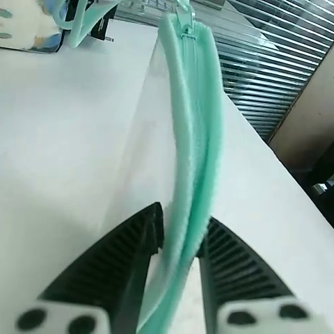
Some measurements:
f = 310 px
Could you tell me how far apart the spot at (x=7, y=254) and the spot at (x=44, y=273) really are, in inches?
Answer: Approx. 1.2 in.
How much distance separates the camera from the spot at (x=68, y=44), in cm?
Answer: Approx. 47.6 cm.
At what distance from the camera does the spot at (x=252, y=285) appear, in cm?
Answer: Approx. 8.7 cm.
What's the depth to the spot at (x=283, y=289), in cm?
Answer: Approx. 8.5 cm.
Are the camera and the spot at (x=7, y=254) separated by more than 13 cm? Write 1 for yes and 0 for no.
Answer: 1
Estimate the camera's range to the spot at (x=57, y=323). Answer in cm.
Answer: Approx. 7.5 cm.
